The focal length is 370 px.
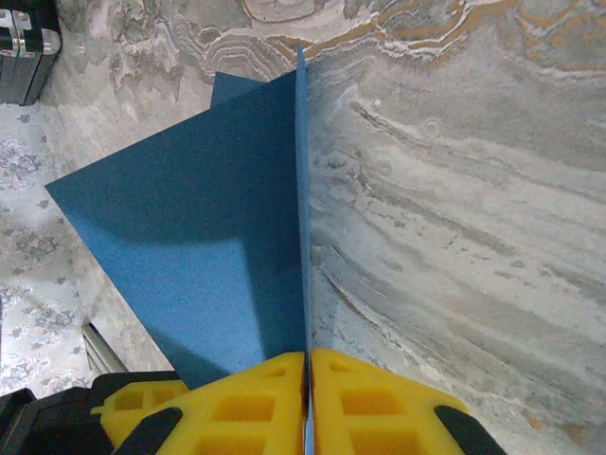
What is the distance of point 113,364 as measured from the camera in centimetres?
45.4

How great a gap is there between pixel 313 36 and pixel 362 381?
9.3cm

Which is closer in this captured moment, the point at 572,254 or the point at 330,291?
the point at 572,254

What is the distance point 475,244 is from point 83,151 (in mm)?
357

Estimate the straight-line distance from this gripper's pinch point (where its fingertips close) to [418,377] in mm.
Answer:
35

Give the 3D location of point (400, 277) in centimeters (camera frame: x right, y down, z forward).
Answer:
(2.7, 1.4, 10.3)

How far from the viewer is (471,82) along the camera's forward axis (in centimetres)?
7.8

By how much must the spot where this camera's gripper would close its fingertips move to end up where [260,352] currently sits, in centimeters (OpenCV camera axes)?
(-1.6, 0.8, 3.5)

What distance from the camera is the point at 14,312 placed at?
0.514 m

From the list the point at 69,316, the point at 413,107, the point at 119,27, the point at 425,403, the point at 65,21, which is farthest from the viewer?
the point at 69,316

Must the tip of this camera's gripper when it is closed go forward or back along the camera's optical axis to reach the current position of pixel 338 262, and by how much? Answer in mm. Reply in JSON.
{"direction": "forward", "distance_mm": 26}

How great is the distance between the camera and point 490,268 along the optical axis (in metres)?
0.083

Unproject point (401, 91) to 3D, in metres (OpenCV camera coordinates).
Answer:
(0.024, -0.034, 0.091)

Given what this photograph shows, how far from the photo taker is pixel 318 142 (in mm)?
115

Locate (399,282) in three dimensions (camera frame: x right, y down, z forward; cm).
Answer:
(2.6, 1.5, 10.3)

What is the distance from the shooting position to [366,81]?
0.319 feet

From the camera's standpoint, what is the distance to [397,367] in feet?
0.362

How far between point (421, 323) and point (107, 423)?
11.4 cm

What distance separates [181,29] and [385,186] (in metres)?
0.125

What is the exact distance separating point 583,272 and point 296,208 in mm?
73

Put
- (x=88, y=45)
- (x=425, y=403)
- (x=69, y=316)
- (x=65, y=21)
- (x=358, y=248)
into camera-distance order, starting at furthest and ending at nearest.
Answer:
(x=69, y=316), (x=65, y=21), (x=88, y=45), (x=358, y=248), (x=425, y=403)

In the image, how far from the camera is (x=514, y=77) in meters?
0.072

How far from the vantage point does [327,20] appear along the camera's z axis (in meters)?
0.103

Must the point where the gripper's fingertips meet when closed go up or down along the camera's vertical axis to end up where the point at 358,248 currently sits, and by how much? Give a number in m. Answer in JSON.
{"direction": "up", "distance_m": 0.029}

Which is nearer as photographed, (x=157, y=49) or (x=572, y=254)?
(x=572, y=254)

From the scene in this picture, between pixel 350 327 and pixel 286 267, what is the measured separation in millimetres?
29
